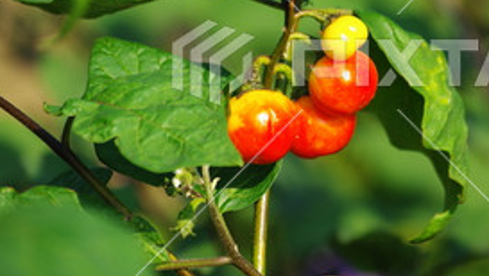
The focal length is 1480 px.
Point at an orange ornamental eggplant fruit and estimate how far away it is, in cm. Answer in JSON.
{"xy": [262, 126], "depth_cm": 48.7}
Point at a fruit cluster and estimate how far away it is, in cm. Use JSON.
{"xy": [314, 110], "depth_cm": 51.8}
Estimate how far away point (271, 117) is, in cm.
49.0
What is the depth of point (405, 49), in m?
0.502
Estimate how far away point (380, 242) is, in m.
0.743
